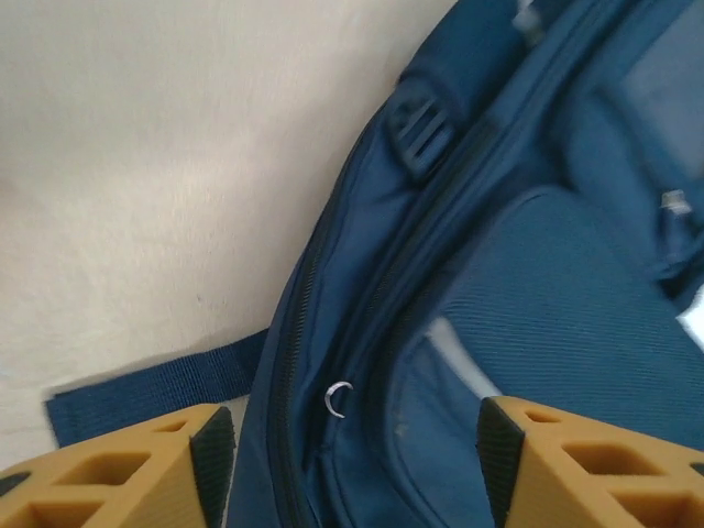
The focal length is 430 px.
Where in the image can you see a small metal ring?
(338, 398)

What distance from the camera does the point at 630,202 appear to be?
21.6 centimetres

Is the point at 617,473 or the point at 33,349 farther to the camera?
the point at 33,349

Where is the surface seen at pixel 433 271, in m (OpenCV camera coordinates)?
(0.035, 0.004, 0.175)

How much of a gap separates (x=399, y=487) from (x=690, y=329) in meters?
0.178

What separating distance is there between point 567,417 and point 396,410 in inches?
3.12

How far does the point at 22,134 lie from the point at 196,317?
0.325ft

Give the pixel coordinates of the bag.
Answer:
(495, 275)

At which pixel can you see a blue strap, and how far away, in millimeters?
(154, 385), 176 millimeters

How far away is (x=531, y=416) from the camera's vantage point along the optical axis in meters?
0.080

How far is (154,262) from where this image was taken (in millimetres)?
182

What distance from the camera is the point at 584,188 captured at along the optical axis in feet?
0.669

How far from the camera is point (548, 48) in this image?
200 mm

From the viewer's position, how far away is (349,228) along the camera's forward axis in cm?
16.9

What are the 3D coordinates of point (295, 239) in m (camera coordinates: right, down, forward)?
(-0.025, -0.010, 0.205)

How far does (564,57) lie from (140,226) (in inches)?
8.25

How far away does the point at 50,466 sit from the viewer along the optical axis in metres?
0.066

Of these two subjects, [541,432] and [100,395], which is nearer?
[541,432]

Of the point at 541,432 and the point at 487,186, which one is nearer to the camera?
the point at 541,432

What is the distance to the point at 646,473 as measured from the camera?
0.204 ft
